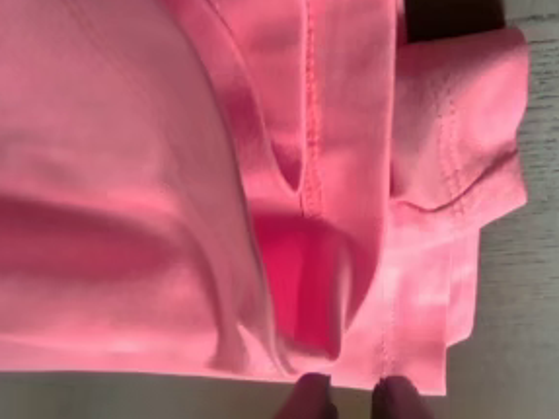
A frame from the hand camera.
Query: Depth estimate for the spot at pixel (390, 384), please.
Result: 8.7 cm
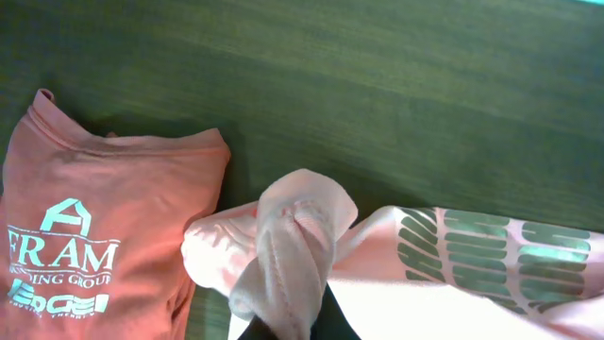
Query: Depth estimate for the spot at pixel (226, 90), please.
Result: 31.7 cm
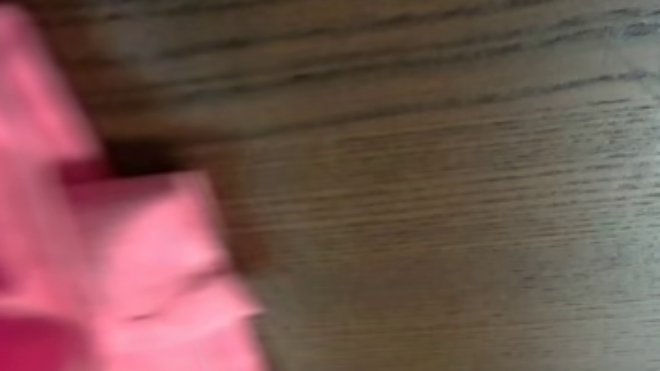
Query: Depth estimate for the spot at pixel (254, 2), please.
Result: 11.5 cm
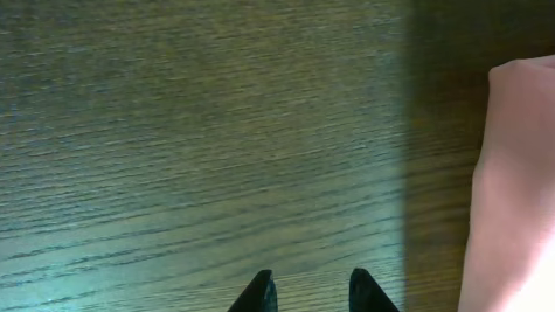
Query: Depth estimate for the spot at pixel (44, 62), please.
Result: 12.5 cm
